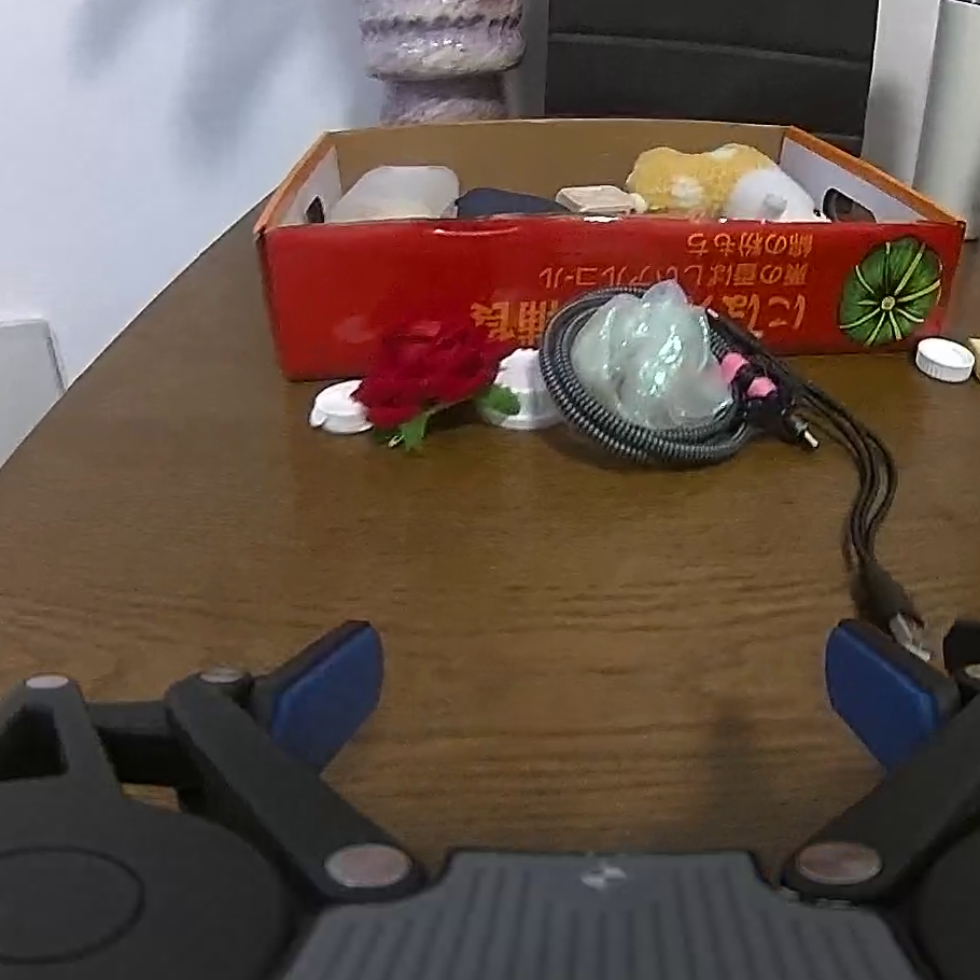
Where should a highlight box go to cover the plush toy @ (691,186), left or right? Right
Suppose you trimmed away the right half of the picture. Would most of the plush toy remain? No
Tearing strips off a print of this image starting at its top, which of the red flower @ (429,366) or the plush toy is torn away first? The plush toy
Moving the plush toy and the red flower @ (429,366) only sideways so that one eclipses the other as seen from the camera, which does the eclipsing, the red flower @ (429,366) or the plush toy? The red flower
